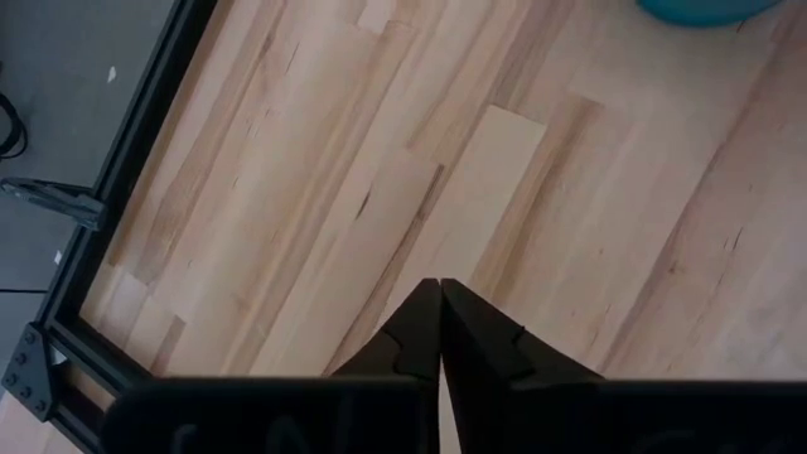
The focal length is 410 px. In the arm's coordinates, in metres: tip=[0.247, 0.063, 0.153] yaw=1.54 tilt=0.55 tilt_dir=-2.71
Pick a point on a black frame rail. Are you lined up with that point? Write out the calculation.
Black frame rail: pixel (59, 333)
Spot straight below the gripper: (490, 294)
Error right in the picture ~ -0.367 m
Error up in the picture ~ -0.036 m
Picture right, in the arm's axes = (cos(yaw), sin(yaw)) = (cos(1.54), sin(1.54)) = (0.031, 1.000)
Picture up, in the arm's axes = (-sin(yaw), cos(yaw)) = (-1.000, 0.031)
Move = error right * picture right + error up * picture up = -0.367 * (0.031, 1.000) + (-0.036) * (-1.000, 0.031) = (0.025, -0.368) m
New position = tip + move = (0.247, 0.063) + (0.025, -0.368) = (0.272, -0.305) m
Length of the move = sqrt(0.025**2 + (-0.368)**2) = 0.369 m
Lined up (within 0.02 m)? 0.369 >= 0.02, so no
